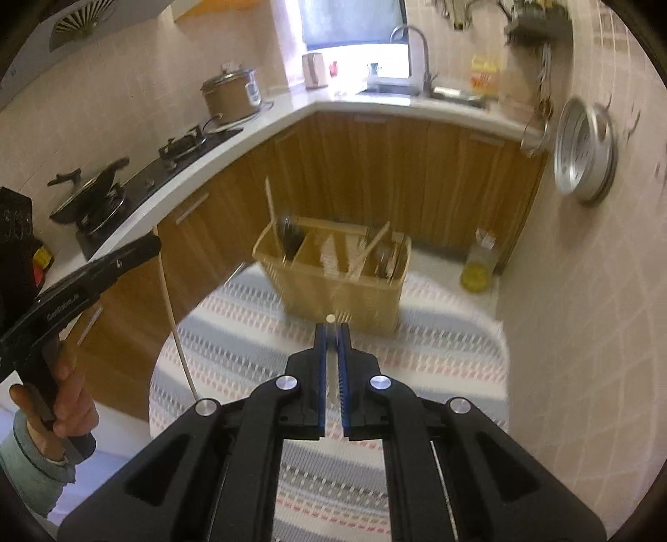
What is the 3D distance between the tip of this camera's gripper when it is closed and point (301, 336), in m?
0.28

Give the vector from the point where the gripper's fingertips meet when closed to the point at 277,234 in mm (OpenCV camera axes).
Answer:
(-76, -87, 216)

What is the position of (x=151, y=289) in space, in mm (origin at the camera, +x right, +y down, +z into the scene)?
(-545, 56, 633)

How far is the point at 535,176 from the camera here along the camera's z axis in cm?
74.3

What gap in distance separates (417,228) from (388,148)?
1.549 ft

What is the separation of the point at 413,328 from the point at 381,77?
154.4cm

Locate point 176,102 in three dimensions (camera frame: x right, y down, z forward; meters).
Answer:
(-0.788, -0.856, 0.910)

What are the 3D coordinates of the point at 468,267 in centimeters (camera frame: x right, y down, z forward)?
(70.1, -2.2, 119.8)

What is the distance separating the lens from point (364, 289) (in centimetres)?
28.9

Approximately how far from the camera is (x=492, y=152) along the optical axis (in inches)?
31.14

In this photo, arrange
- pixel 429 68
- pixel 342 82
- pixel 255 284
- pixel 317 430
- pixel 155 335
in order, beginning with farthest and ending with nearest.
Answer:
pixel 342 82 > pixel 429 68 > pixel 155 335 > pixel 255 284 > pixel 317 430

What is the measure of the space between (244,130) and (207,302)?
714 millimetres

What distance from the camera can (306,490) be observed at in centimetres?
24.9

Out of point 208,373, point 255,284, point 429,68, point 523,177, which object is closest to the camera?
point 208,373

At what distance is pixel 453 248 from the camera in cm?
127.6

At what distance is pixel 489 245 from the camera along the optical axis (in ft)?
3.28

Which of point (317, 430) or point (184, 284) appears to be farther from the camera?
point (184, 284)

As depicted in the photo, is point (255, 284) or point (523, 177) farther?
point (523, 177)

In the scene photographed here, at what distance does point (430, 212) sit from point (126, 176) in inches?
58.62

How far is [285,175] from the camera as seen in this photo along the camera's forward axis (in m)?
1.04

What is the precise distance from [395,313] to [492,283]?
119.2 centimetres

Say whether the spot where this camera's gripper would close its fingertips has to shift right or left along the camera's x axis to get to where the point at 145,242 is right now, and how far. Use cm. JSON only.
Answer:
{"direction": "left", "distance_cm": 13.6}

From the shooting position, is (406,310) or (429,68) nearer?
(406,310)

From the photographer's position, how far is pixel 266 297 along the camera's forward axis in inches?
17.61

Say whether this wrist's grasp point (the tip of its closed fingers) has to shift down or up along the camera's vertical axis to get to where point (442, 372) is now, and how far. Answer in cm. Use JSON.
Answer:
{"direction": "down", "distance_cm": 10.9}

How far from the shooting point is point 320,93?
112.7 centimetres

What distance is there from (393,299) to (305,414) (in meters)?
0.23
